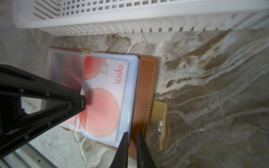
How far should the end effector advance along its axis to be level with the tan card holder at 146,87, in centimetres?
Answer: 2.4
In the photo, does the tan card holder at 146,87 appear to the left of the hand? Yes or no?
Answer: no
